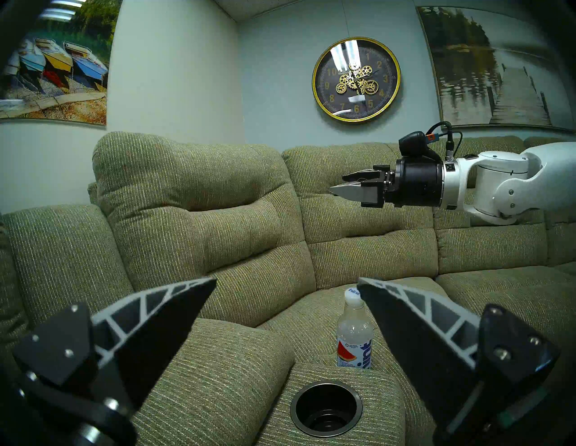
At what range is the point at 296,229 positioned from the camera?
894 millimetres

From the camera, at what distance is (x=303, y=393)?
12.83 inches

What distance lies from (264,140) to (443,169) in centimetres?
158.4

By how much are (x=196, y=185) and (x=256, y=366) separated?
21.38 inches

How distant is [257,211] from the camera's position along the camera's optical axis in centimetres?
80.8

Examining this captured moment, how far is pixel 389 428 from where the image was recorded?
24.1 cm

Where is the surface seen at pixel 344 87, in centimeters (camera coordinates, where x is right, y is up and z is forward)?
(39.6, 91.4, 140.6)

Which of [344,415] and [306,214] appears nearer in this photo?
[344,415]

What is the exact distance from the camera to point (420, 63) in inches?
47.71

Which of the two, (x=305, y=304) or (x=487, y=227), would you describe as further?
(x=487, y=227)

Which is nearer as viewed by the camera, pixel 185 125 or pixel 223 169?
pixel 223 169

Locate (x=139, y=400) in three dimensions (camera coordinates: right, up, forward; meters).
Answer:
(-0.049, -0.059, 0.058)

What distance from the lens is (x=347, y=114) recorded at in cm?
143.3

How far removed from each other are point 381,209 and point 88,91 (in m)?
1.338

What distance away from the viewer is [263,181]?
878 mm

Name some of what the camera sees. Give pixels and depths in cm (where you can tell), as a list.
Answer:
- cup holder [327,407]: 32.8 cm
- round clock [356,79]: 136.7 cm
- taller labelled bottle [354,333]

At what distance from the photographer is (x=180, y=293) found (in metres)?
0.083

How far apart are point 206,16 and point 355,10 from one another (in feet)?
3.505
